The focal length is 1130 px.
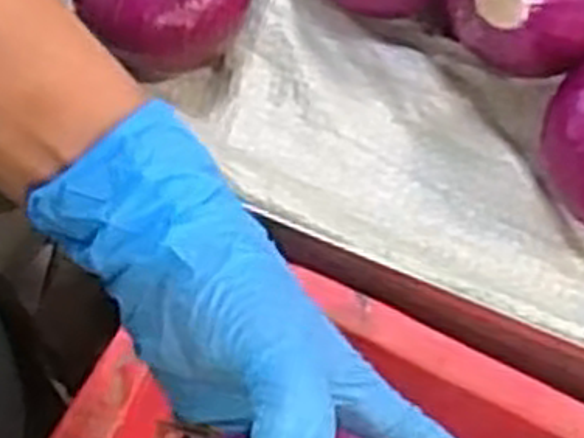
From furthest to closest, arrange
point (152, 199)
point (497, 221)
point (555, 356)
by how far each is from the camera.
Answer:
point (497, 221) → point (555, 356) → point (152, 199)

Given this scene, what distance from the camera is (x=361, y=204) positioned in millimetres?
553

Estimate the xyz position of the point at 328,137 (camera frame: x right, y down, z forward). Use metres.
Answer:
(0.018, -0.040, 0.567)

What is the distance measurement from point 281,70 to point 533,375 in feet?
0.646

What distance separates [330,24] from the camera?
1.953 feet

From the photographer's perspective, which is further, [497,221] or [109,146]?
[497,221]

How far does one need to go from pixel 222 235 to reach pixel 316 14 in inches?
10.91

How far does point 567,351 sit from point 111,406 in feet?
0.654

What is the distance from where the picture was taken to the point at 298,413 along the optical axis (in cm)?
30.0

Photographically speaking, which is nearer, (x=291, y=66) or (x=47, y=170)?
(x=47, y=170)

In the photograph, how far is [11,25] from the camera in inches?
14.53

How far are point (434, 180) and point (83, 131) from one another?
0.779 feet

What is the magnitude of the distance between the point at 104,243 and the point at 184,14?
0.209 m

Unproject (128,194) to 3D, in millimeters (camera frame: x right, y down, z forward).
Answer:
(-52, -8, 356)

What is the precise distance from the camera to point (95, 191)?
0.361m

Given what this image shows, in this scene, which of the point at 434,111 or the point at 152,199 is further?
the point at 434,111

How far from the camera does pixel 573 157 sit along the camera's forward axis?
1.701ft

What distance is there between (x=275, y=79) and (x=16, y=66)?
227mm

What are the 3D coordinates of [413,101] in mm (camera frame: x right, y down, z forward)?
(61, -58, 572)

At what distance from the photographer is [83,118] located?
36.6cm

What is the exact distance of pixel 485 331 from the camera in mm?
505

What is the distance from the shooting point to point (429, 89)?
0.571m

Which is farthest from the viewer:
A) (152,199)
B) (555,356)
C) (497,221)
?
(497,221)
